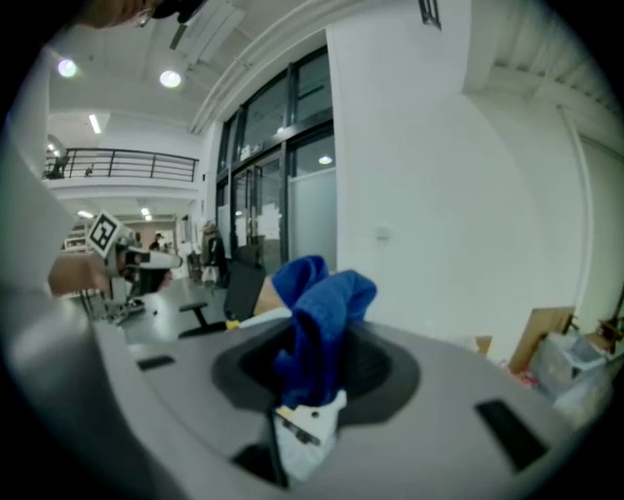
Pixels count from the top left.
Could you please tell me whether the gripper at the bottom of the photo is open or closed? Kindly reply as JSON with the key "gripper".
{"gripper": "closed"}

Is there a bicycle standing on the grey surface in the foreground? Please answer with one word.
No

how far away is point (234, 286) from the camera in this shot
Roughly 112cm.

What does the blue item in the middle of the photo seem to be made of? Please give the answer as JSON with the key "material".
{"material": "fabric"}

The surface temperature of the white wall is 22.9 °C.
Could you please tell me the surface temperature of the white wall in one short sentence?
The surface temperature of the white wall is 22.9 °C.

